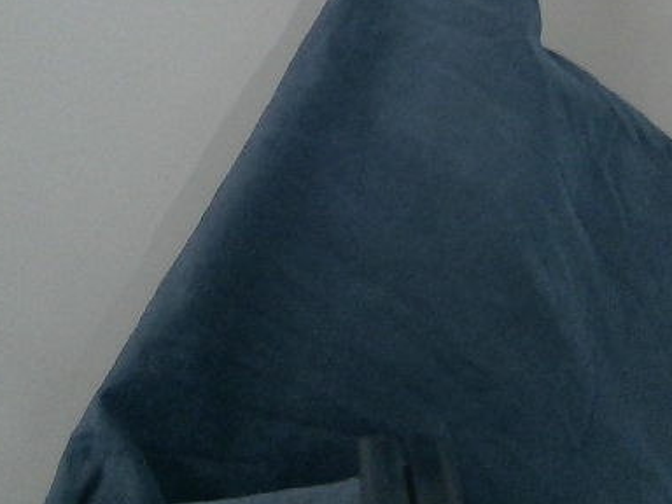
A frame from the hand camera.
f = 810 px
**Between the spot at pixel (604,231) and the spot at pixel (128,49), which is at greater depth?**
the spot at pixel (604,231)

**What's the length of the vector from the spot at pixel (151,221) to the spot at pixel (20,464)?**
about 99 millimetres

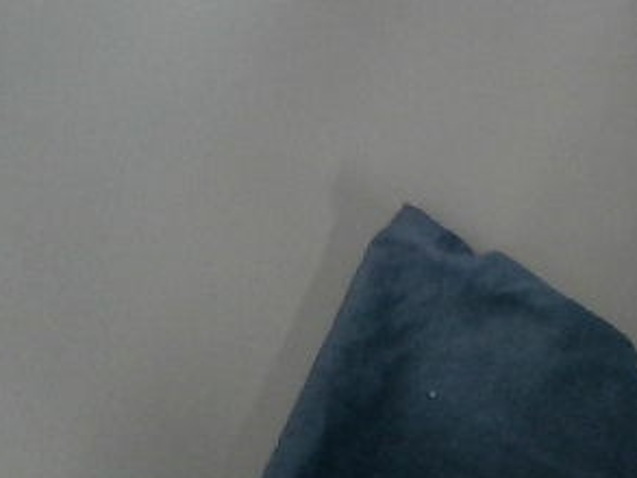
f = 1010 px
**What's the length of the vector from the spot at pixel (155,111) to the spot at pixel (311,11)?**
about 59 millimetres

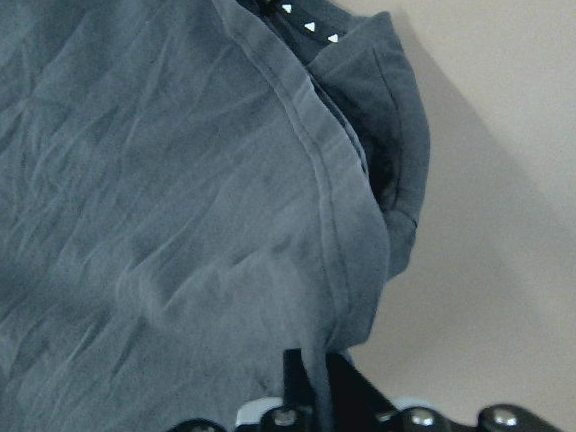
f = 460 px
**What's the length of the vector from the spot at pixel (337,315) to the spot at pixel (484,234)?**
about 125 millimetres

